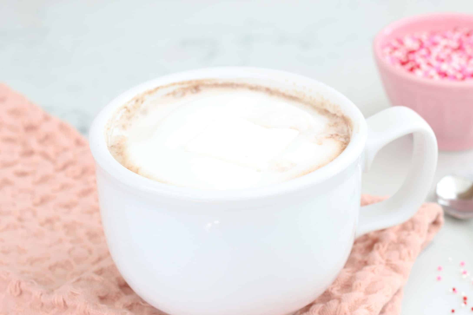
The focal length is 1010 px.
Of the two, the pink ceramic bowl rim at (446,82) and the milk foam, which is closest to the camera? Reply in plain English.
The milk foam sits closer.
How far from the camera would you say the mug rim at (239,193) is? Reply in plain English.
The mug rim at (239,193) sits about 0.359 metres away.
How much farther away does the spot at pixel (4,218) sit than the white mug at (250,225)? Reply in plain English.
0.100 metres behind.
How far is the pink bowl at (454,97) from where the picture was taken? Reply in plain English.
The depth is 0.516 metres.
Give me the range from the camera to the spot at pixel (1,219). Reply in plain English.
0.465 metres or so.
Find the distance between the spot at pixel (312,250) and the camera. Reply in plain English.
I'd estimate 0.382 metres.
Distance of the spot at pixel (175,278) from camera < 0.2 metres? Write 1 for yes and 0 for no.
0
